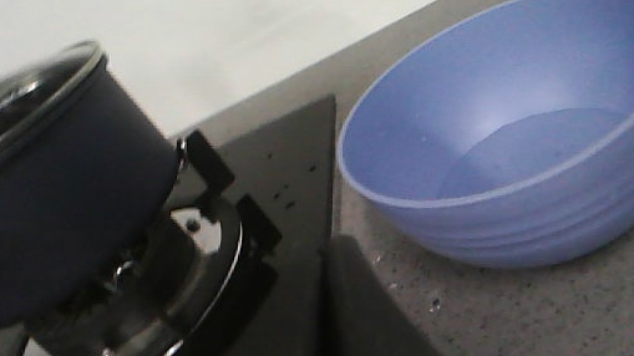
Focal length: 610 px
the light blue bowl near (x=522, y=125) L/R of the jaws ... Right.
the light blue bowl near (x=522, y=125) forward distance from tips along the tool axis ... 0.202 m.
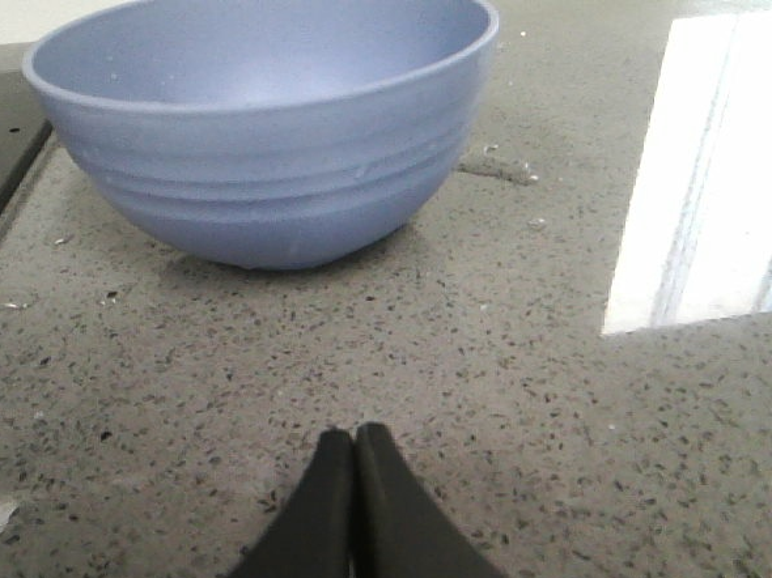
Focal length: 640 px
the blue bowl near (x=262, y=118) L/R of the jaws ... Left.
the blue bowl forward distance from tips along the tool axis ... 0.059 m.
